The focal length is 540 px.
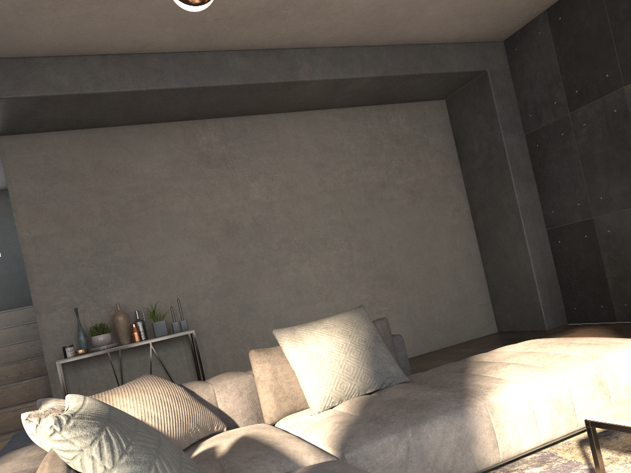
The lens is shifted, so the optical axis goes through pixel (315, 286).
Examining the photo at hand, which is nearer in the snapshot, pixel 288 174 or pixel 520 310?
pixel 288 174

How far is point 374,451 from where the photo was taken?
76.9 inches

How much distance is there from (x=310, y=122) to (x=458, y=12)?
1712 mm

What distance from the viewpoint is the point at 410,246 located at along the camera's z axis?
594cm

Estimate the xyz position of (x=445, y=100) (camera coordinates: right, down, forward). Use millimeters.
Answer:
(1507, -2148, 6291)

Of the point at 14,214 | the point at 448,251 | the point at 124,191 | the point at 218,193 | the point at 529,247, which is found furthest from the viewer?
the point at 448,251

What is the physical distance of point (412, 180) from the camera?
19.8 ft

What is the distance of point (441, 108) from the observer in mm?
6268

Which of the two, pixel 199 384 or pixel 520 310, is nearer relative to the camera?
pixel 199 384

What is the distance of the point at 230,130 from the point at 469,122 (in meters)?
2.64

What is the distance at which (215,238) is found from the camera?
16.9 feet

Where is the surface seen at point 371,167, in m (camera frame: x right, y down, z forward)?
(0.60, -1.27, 5.85)

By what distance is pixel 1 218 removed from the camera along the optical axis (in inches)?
235

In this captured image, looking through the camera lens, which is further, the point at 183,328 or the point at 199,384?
the point at 183,328

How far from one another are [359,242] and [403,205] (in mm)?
696

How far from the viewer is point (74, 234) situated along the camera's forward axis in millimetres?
4696

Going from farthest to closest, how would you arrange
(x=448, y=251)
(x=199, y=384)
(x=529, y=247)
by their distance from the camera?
(x=448, y=251), (x=529, y=247), (x=199, y=384)

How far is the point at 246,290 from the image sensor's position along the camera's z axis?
5.21m

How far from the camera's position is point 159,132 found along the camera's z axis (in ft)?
16.5

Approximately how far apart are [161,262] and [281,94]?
190 cm

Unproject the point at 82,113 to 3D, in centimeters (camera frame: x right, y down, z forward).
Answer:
(-191, -142, 446)

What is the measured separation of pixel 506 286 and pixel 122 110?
13.9ft

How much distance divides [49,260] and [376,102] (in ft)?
11.9
